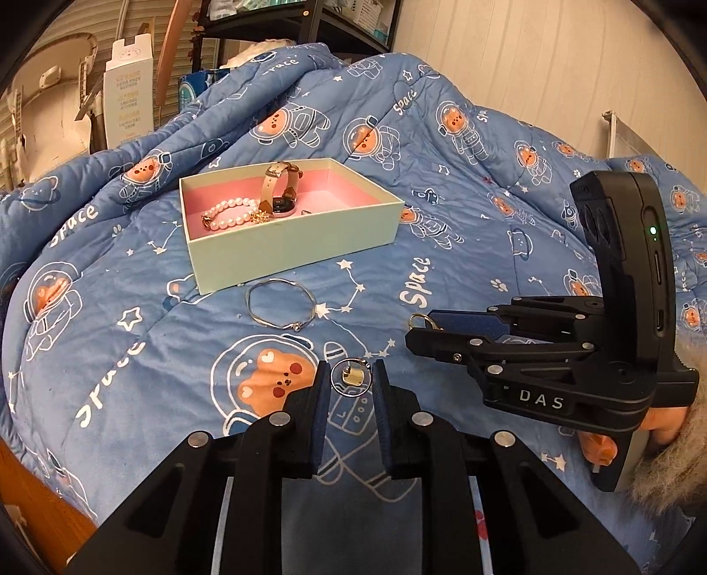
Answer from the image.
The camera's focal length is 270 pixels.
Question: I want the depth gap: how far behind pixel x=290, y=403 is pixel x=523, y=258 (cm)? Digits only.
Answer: 22.6

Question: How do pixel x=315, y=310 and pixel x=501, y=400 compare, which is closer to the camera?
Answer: pixel x=501, y=400

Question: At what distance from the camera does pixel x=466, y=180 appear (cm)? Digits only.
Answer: 45.6

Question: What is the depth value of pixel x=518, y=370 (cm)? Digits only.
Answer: 9.8

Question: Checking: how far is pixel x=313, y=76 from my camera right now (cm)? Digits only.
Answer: 36.7

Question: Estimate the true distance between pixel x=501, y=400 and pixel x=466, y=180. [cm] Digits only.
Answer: 47.4

